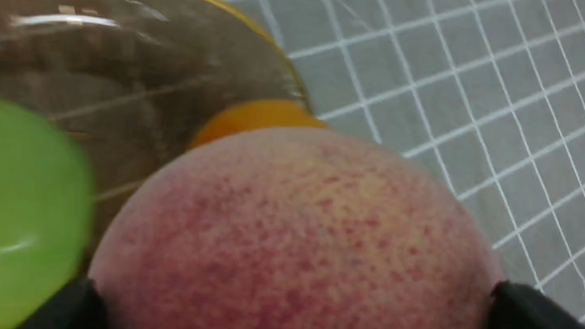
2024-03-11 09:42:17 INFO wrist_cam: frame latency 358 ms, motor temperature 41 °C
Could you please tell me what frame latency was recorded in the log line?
The recorded frame latency was 358 ms.
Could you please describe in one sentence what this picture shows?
A close-up of a pinkish-red, speckled, peach-like fruit between dark gripper tips, with a brownish see-through dish, a green rounded object and an orange object behind it, above a grey surface with white lines.
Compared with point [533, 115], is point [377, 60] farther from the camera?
no
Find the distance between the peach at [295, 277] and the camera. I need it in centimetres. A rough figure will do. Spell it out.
ten centimetres
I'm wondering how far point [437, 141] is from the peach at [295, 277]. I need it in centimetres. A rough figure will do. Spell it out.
forty centimetres
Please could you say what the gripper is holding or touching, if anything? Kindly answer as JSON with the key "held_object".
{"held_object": "pinkish-red, speckled, peach-like fruit"}
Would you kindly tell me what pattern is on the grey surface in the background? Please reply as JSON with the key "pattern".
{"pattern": "grid of white lines"}
